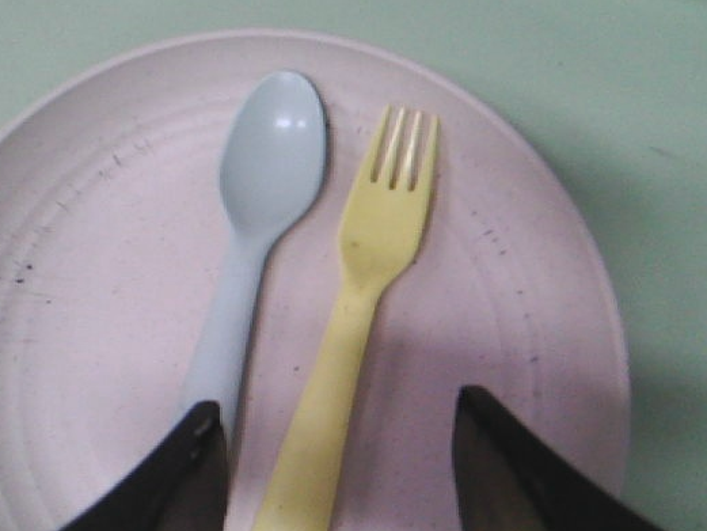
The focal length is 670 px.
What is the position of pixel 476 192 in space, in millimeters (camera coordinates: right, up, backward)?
(39, 23, -212)

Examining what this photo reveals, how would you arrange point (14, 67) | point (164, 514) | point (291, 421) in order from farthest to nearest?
point (14, 67)
point (291, 421)
point (164, 514)

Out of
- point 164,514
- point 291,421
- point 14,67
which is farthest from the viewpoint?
point 14,67

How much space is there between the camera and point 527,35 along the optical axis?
0.744 feet

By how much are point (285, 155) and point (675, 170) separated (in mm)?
125

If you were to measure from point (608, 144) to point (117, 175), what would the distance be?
0.158m

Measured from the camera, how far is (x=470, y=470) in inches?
4.05

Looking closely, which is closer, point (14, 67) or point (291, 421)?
point (291, 421)

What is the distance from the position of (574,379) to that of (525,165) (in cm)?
6.3

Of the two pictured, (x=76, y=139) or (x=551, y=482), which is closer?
(x=551, y=482)

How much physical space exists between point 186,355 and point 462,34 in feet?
0.453

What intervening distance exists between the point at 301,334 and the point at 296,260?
0.92 inches

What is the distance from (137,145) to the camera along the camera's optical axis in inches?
8.39

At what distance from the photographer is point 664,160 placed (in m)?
0.219

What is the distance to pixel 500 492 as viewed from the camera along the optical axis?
0.089 meters

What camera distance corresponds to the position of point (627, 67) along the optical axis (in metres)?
0.225

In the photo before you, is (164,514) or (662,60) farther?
(662,60)

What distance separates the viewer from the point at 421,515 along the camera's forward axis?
0.194m

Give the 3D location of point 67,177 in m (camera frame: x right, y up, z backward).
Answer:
(-0.091, 0.028, -0.210)

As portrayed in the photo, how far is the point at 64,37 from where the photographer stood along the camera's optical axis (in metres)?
0.221

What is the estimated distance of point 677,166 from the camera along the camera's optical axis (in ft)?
0.718

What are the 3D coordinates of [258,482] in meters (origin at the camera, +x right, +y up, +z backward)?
(-0.028, -0.063, -0.194)

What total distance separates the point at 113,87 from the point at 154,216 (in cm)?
4.0
